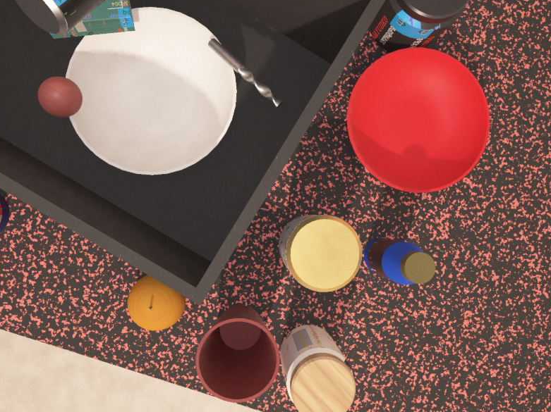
- what is distance of the ball at pixel (60, 96) to the camera
Use millimeters.
- 404 mm
- The bottle at pixel (399, 261) — depth (millimeters)?
- 414 mm
- Work out how far the can at pixel (320, 251) is from the camera's viewpoint. Use millimeters.
- 399 mm
- Depth reading at pixel (159, 224) (millimeters)?
- 496 mm
- Does pixel (276, 244) lie beyond 200 mm of the camera? True or false?
- True
- How far away from the viewer does pixel (197, 325) sit (millimeters)?
- 499 mm
